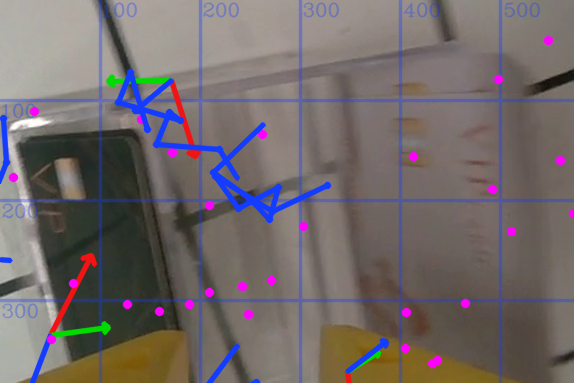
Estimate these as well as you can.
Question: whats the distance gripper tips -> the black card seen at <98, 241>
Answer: 5.7 centimeters

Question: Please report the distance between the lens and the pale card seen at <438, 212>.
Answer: 13.0 centimeters

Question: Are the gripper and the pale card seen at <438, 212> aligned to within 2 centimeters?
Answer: nope

